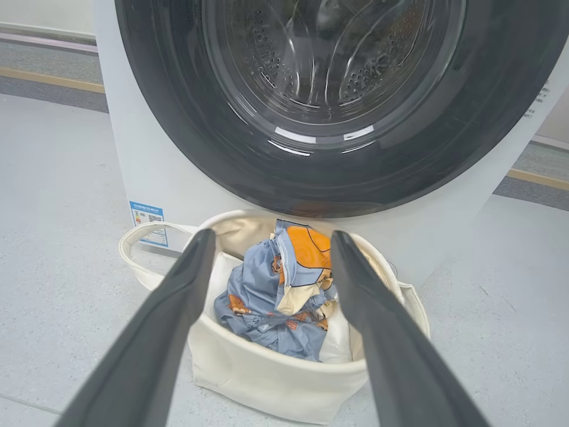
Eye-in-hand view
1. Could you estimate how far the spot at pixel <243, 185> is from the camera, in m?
about 0.452 metres
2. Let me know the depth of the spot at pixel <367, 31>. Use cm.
about 36.0 centimetres
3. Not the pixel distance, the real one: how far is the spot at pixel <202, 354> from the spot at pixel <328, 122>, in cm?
about 38.1 centimetres
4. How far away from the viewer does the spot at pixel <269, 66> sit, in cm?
about 41.1 centimetres
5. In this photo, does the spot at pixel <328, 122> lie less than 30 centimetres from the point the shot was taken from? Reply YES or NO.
NO
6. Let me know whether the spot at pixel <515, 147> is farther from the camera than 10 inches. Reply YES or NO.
YES
